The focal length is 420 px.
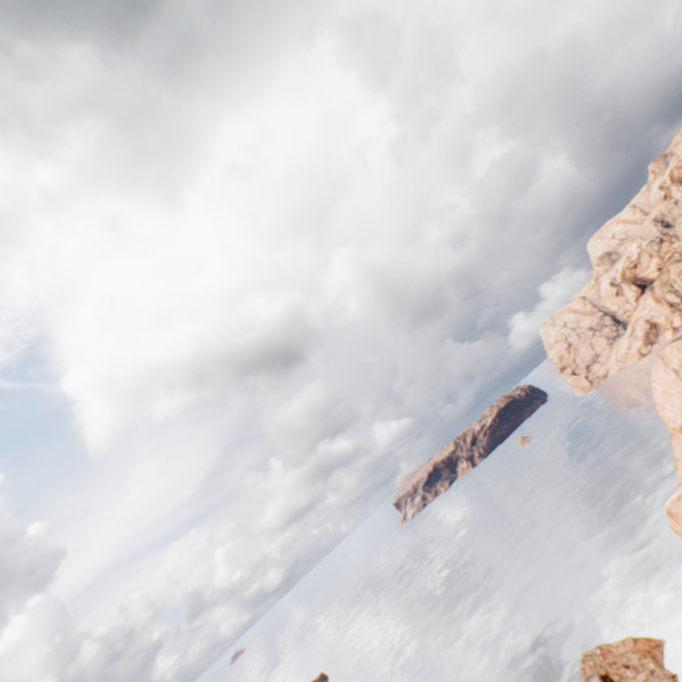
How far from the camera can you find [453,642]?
73312 mm

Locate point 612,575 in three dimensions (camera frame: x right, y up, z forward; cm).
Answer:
(3373, -2895, 5596)

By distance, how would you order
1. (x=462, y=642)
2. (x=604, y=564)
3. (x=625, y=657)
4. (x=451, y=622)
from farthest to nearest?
1. (x=451, y=622)
2. (x=462, y=642)
3. (x=604, y=564)
4. (x=625, y=657)

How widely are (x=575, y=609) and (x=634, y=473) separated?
98.9 feet

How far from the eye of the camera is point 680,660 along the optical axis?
38793 mm

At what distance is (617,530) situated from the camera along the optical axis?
6382 cm

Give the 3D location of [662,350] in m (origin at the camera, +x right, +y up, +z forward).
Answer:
(27.61, -0.65, 37.73)

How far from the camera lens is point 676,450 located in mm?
38931

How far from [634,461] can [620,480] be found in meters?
5.44

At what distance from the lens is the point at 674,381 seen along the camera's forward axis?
36541mm

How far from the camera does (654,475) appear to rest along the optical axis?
226 feet

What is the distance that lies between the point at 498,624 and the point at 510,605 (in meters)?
3.64

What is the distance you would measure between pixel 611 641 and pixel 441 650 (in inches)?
1421

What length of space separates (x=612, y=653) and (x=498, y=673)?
63.1 ft

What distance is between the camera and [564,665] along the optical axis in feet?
161

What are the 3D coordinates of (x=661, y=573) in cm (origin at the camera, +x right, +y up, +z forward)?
(3503, -2529, 4936)

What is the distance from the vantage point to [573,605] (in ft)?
186

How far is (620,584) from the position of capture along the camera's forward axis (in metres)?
53.2

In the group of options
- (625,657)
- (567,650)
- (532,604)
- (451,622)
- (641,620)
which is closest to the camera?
(625,657)

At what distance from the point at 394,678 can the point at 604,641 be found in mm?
45917

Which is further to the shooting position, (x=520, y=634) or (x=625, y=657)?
(x=520, y=634)

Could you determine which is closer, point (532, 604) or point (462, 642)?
point (532, 604)

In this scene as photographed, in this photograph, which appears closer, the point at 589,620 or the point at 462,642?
the point at 589,620
